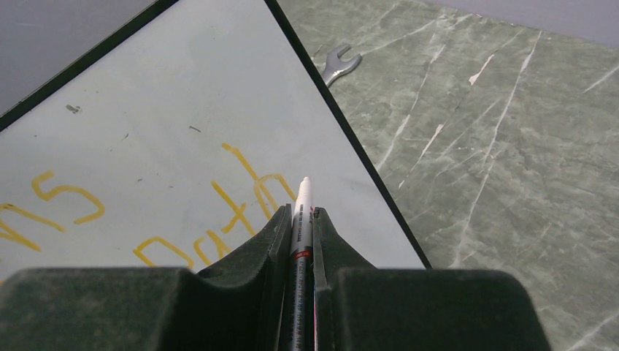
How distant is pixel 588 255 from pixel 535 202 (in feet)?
0.196

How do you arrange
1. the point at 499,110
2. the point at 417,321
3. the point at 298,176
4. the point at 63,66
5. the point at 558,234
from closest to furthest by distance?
the point at 417,321
the point at 298,176
the point at 558,234
the point at 499,110
the point at 63,66

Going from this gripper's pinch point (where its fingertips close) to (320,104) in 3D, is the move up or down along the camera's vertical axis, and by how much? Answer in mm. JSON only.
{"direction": "up", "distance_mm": 61}

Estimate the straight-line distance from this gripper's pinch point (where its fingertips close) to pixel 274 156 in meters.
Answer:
0.065

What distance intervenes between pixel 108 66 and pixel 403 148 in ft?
0.982

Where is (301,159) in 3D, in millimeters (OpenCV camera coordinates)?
(-9, -10, 207)

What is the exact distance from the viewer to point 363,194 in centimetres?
22.8

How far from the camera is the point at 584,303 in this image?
266 mm

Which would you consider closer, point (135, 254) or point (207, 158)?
point (207, 158)

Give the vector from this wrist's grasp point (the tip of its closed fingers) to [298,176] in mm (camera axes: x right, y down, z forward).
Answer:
(-6, -17, 64)

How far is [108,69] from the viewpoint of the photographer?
16.6 centimetres

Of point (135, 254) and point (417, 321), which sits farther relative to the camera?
point (135, 254)

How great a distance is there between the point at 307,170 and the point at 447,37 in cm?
31.8

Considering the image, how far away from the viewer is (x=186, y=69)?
0.173m

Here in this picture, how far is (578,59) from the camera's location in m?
0.343

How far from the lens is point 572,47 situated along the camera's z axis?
0.350 metres

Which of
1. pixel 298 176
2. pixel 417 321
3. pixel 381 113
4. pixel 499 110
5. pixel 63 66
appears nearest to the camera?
pixel 417 321

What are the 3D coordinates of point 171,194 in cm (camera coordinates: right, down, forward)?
(-9.2, 1.3, 20.3)

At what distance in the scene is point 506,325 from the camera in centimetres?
3.0

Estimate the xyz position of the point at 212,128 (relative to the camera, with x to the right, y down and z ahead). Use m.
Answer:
(-0.062, -0.027, 0.189)

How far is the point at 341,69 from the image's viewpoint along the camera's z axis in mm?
442

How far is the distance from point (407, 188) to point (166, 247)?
0.250 metres

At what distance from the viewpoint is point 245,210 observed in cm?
21.7

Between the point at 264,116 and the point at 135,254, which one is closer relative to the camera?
the point at 264,116

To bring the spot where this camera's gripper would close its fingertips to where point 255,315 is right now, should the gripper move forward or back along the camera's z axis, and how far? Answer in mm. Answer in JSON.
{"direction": "back", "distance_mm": 88}

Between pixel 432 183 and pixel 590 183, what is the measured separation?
0.463ft

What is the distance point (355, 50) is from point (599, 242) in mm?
355
